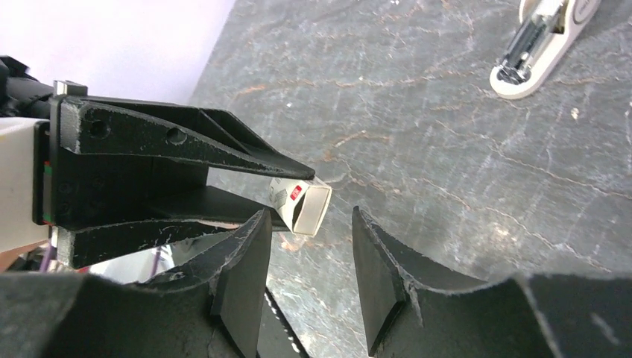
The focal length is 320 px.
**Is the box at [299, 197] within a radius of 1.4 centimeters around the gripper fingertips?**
no

